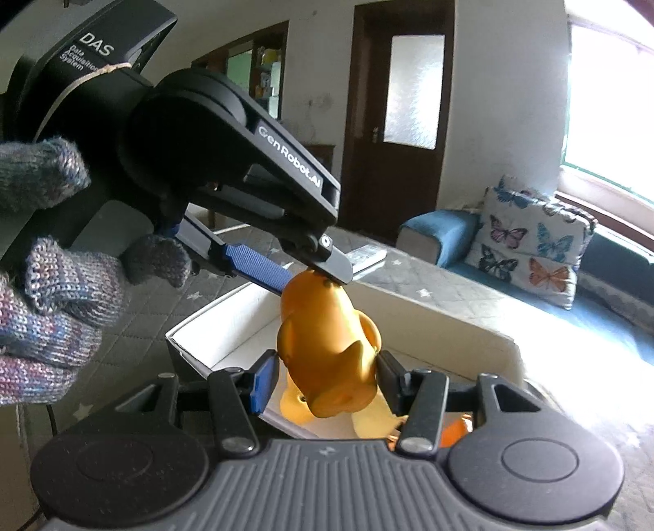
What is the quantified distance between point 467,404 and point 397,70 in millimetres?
2670

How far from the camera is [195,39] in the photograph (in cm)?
312.6

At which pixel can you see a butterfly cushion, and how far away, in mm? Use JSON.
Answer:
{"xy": [531, 248], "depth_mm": 1226}

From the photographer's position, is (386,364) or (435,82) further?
(435,82)

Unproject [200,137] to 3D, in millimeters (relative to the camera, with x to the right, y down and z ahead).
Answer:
(-39, -45, 81)

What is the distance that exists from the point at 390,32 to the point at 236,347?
2.695 metres

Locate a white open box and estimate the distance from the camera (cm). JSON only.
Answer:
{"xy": [436, 332], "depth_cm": 30.0}

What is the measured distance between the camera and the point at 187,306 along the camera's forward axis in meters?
0.370

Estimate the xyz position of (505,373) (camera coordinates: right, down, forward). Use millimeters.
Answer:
(179, 91, 256)

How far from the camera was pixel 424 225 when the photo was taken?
48.08 inches

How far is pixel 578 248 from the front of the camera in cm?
109.4

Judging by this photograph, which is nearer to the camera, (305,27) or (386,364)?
(386,364)

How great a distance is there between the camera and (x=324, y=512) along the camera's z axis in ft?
0.125

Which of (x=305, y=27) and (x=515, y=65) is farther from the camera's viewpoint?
(x=305, y=27)

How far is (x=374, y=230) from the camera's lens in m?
2.479

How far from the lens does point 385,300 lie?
0.318 m

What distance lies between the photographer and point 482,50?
129.7 cm

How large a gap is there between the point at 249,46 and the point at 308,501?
393.6 cm

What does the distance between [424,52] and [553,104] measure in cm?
112.1

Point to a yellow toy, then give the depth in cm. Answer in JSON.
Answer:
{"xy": [368, 420], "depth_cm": 20.2}

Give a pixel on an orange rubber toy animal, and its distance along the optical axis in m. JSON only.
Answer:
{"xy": [327, 348], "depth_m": 0.130}
